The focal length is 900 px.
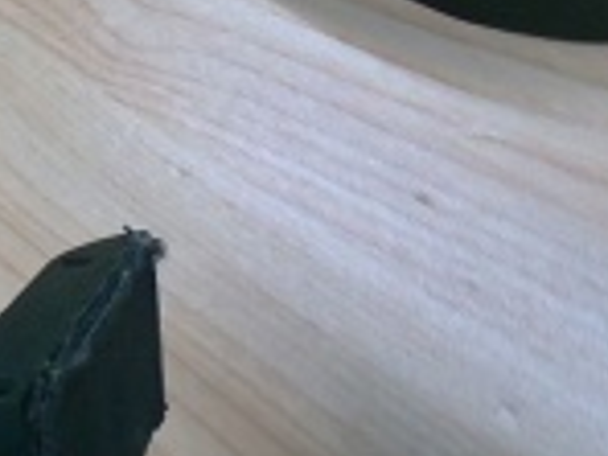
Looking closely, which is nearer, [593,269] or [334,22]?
[593,269]

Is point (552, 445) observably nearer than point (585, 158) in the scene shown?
Yes

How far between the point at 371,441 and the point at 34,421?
0.074m

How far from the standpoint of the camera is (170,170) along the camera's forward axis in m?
0.153

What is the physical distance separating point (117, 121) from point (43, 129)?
1.3cm

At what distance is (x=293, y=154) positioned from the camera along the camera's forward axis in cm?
15.4

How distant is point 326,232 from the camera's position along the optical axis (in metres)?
0.148

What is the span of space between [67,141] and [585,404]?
0.096 metres

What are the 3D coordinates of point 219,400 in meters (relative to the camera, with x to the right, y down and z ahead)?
(-0.013, 0.026, 0.136)

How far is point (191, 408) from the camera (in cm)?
13.6

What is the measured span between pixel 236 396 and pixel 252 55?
0.063m

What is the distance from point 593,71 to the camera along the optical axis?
160 mm

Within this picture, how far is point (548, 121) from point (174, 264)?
0.227 feet

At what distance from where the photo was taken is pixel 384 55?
162mm

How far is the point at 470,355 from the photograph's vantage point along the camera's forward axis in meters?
0.138

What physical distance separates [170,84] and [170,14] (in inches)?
0.61

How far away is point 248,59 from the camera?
16.2 cm

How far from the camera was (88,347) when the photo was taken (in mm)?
78

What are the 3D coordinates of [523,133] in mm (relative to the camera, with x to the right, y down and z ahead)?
(39, -16, 155)

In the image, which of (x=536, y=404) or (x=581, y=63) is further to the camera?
(x=581, y=63)

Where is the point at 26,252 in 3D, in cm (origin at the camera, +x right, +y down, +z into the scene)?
(-4.5, 0.4, 14.7)
